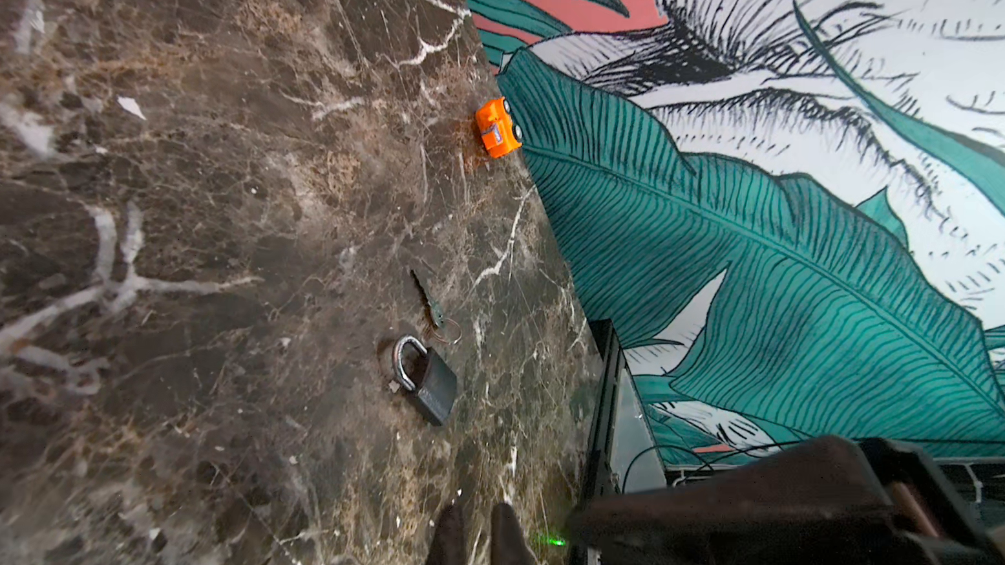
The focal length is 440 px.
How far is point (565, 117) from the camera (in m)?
0.530
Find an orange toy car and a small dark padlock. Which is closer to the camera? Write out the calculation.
Orange toy car: at (499, 132), depth ≈ 37.7 cm
Small dark padlock: at (430, 391), depth ≈ 24.0 cm
Compare the depths: 24.0 < 37.7
Closer to the camera: small dark padlock
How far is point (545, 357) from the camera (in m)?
0.411
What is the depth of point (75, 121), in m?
0.139
